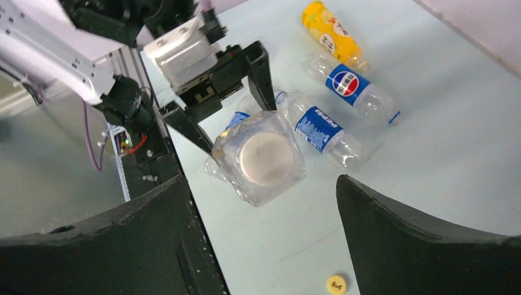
Suppose the bottle at (364, 95) gets packed so it sits right over the white cap at (266, 157). In the photo, does the bottle at (364, 95) move left or right?

Left

Suppose the robot wants the bottle at (364, 95) to leave its view as fast as possible. Should it rotate the camera right or left?

Left

